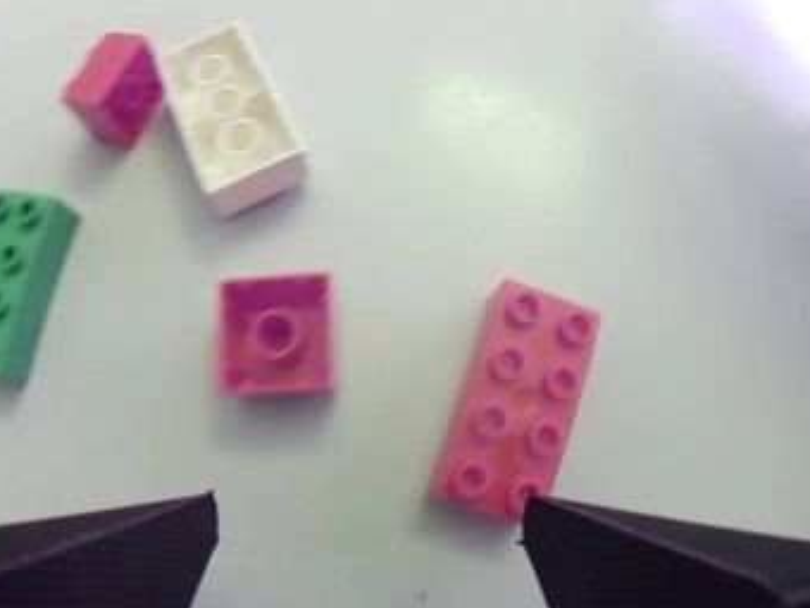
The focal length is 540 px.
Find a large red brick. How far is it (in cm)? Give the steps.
Location: (513, 396)
Endpoints: (480, 516), (554, 294)
Span in the image = sqrt((554 - 480)**2 + (516 - 294)**2) = 234 px
Physical span ~ 6.4 cm
Depth = focal length * physical span / span in the image = 540 * 6.4 / 234 = 14.8 cm
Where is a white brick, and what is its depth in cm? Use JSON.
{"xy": [232, 118], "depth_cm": 15.2}
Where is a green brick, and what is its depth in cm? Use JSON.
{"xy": [8, 282], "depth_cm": 14.9}
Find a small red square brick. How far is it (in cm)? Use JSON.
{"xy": [272, 337], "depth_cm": 14.4}
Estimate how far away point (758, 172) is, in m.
0.170
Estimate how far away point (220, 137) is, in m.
0.151
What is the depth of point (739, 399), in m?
0.159
